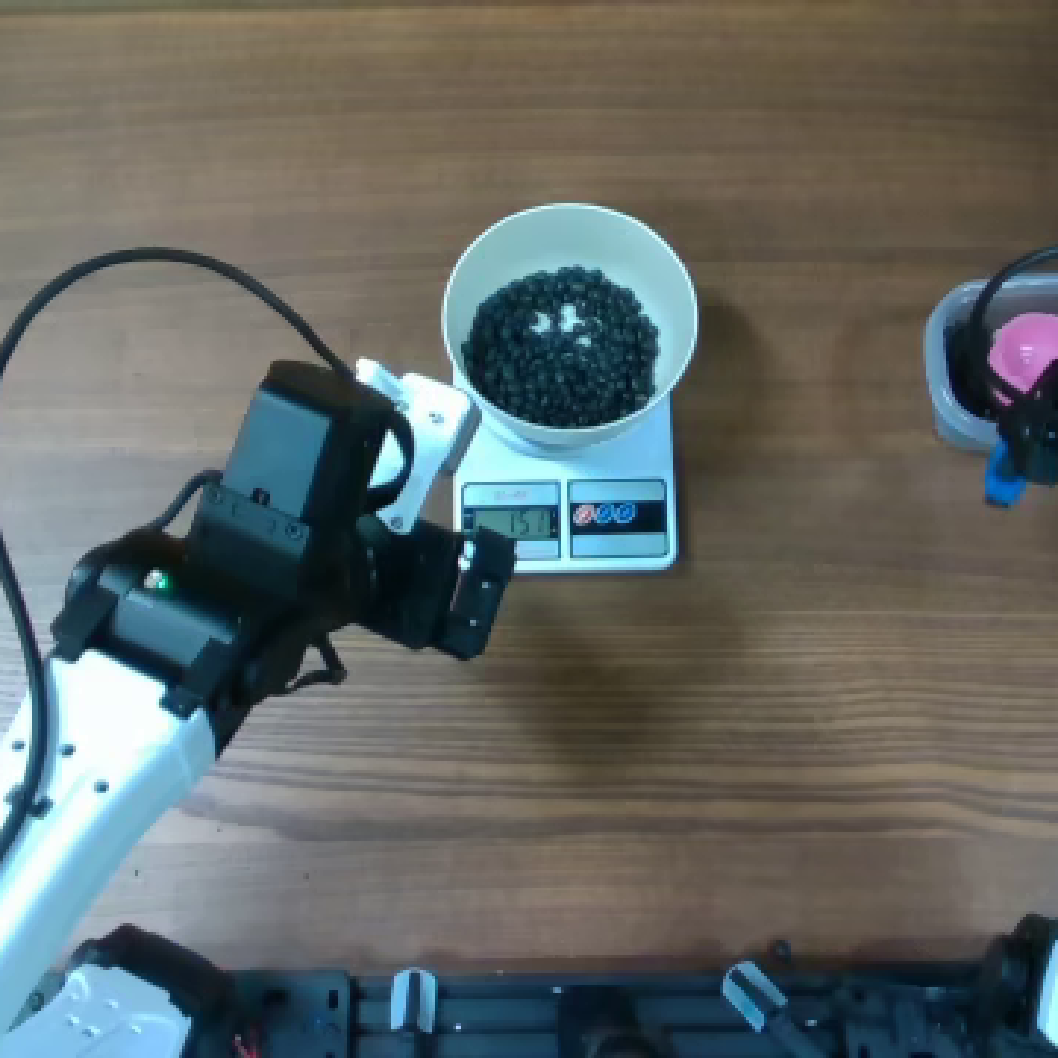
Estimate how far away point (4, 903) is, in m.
0.44
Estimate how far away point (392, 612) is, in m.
0.68
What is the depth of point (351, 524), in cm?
58.7
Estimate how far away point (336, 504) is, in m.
0.57
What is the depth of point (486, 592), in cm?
67.8
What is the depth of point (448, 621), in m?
0.69
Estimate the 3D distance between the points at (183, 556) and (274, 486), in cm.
4.8
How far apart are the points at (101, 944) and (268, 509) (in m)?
0.28
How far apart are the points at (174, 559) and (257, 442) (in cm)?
6.0
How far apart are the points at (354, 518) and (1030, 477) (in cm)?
36.3
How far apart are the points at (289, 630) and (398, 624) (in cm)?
15.1
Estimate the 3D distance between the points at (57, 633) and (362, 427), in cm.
14.8
